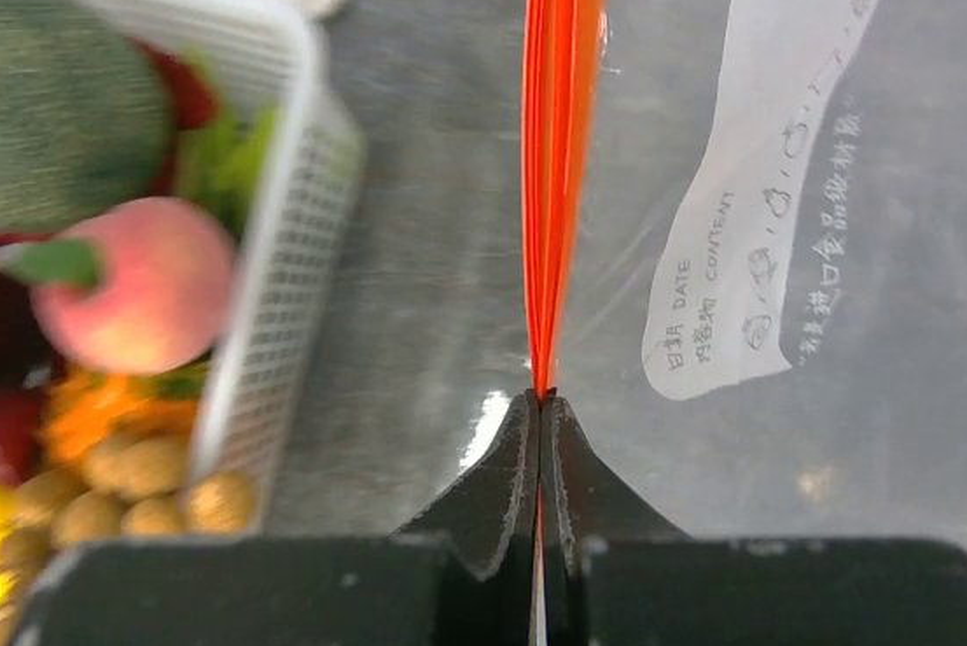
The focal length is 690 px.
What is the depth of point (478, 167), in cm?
38.7
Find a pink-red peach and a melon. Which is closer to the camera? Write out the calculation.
Pink-red peach: at (156, 312), depth ≈ 27.0 cm
Melon: at (83, 98), depth ≈ 30.8 cm
Comparison: 27.0 < 30.8
Answer: pink-red peach
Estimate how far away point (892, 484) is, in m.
0.312
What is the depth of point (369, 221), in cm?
40.7
